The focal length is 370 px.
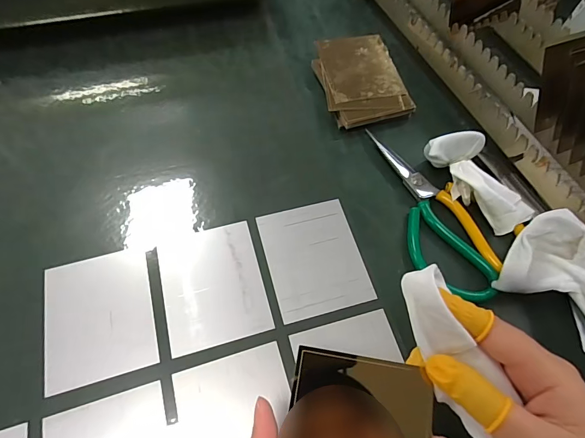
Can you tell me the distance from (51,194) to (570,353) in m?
0.462

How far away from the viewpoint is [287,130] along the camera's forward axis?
0.390m

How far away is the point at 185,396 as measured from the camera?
270 millimetres

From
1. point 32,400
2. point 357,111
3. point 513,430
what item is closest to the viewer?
point 513,430

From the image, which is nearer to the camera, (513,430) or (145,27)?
(513,430)

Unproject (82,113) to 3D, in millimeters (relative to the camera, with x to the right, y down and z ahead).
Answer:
(-217, -109, 390)

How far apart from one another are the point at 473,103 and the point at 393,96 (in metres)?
0.080

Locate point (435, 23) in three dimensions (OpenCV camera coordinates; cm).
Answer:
(17.1, -23.3, 44.2)

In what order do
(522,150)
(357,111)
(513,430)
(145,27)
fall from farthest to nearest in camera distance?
1. (145,27)
2. (357,111)
3. (522,150)
4. (513,430)

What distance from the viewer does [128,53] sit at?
1.449 ft

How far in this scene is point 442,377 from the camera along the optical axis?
203 mm

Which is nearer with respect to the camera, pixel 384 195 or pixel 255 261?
pixel 255 261

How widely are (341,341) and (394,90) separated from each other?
26.7 centimetres

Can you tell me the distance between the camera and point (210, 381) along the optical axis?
0.276 metres

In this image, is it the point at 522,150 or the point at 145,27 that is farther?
the point at 145,27

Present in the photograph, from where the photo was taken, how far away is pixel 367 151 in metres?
0.379

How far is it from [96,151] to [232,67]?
6.89 inches

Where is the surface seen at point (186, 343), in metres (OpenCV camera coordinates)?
(-0.081, 0.095, 0.288)

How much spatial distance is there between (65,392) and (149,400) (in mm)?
60

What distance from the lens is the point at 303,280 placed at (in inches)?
12.39

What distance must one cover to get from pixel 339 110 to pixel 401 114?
0.219 feet

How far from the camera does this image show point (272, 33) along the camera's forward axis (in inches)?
18.25

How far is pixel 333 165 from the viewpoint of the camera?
37.1 centimetres
